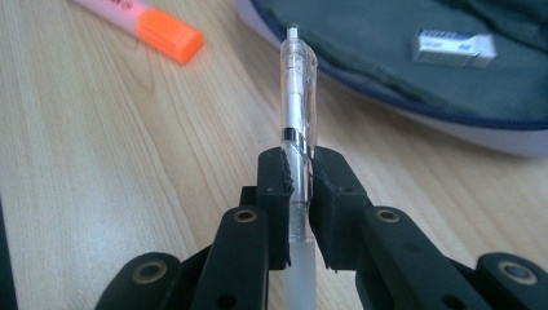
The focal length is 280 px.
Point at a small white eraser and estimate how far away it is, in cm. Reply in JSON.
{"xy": [454, 49], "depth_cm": 16.3}
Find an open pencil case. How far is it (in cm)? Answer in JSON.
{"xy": [414, 71], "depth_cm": 16.8}
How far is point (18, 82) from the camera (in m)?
0.186
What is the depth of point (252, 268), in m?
0.054
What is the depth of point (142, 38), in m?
0.188
